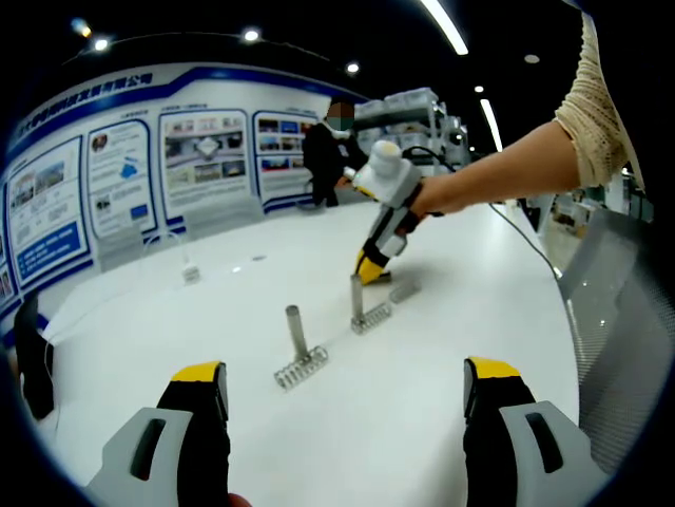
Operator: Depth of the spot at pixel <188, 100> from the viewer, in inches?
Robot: Roughly 51.6 in.
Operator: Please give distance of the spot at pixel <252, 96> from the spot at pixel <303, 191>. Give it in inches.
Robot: Around 50.8 in, point to point.
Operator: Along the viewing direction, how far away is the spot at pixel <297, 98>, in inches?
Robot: Somewhere near 85.0 in.
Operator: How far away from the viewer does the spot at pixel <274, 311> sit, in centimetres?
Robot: 28.2 cm or so.
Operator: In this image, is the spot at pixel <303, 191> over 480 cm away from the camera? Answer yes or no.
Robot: no
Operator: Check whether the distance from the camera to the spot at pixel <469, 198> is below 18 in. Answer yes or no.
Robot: yes
